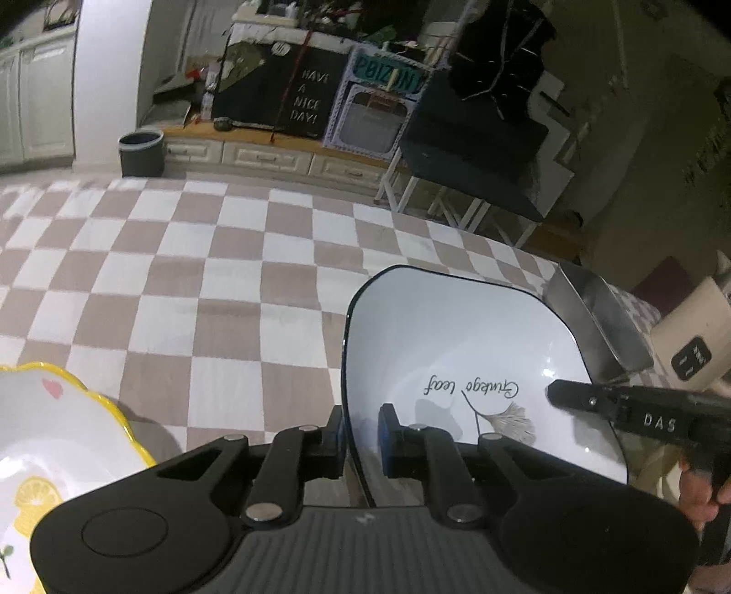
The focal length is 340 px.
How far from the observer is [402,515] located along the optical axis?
0.060 m

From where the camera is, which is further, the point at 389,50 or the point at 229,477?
the point at 389,50

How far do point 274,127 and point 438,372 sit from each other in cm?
177.9

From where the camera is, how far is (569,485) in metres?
0.062

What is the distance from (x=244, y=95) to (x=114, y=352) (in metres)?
1.752

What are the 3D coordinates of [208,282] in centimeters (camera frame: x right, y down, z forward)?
(-10.2, -3.3, 20.4)

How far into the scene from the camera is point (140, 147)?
115.2 cm

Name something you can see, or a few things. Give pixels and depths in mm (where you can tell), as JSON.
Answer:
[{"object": "checkered tablecloth", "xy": [183, 283], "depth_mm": 197}, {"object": "dark metal rectangular tray", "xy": [594, 315]}]

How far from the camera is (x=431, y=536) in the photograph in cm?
5.3

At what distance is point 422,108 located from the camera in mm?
1403

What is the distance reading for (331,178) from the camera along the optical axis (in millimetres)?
1737

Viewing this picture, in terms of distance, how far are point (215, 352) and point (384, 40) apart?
1.796 meters

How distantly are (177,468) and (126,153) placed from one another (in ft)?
5.747

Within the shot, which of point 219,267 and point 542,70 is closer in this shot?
point 219,267

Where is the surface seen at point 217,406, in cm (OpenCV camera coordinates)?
(-7.5, 3.7, 16.0)

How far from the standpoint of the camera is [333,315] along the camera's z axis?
223mm

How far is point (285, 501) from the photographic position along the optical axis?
0.208 feet
